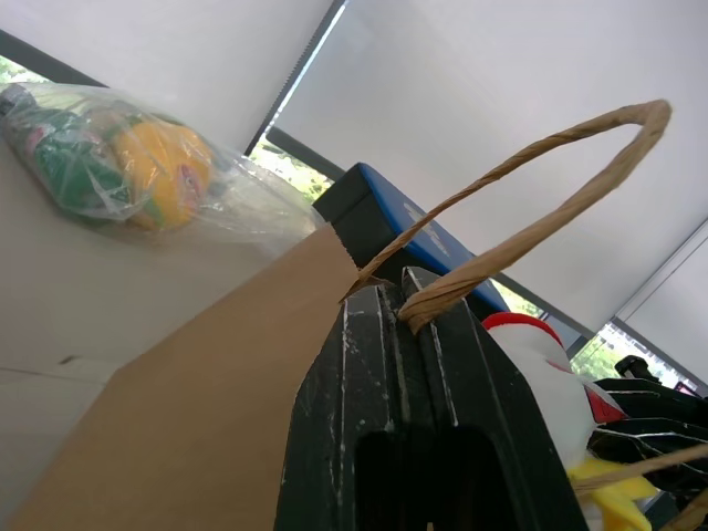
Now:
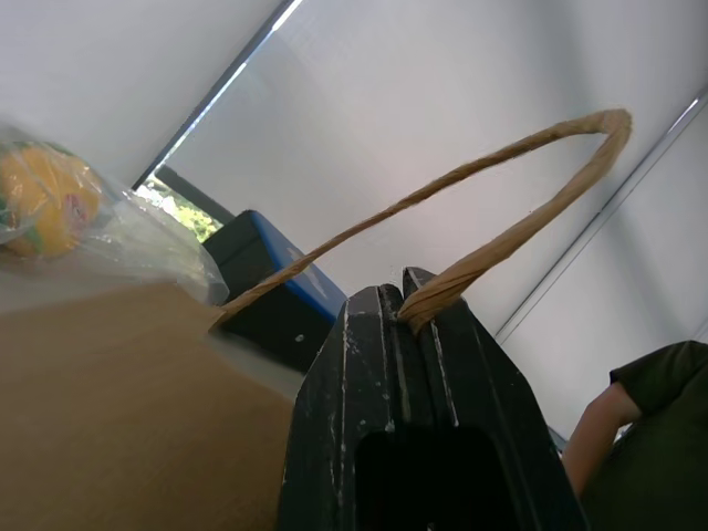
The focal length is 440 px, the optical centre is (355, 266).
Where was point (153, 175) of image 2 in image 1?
[264, 137]
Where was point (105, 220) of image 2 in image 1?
[217, 188]
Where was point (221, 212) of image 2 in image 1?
[333, 170]
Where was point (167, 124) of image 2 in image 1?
[272, 83]
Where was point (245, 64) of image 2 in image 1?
[343, 7]
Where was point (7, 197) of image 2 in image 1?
[122, 173]
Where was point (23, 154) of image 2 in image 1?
[134, 128]
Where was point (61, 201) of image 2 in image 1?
[173, 173]
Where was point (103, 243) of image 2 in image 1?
[216, 212]
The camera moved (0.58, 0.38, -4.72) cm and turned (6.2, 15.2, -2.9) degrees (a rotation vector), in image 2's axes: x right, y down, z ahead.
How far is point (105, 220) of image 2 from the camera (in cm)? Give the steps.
Match in image 1: (217, 188)
Lens distortion: small
Without the rotation = (217, 188) rotated by (-6.2, -15.2, 2.9) degrees = (81, 219)
Disparity in x = 81 − 105 = -24 px
Pixels from centre = 81 − 355 = -274 px
Depth = (focal length × move right − pixels from centre × move ahead) ÷ disparity = (440 × 0.58 − (-274) × (-4.72)) ÷ (-24) = (255.2 − 1293.28) ÷ (-24) = -1038.08 ÷ (-24) = 43.3 cm
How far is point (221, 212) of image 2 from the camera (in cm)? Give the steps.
Match in image 1: (333, 170)
Lens distortion: small
Without the rotation = (333, 170) rotated by (-6.2, -15.2, 2.9) degrees = (217, 212)
Disparity in x = 217 − 221 = -4 px, too small to triangulate
Estimated depth ≈ 87.1 cm
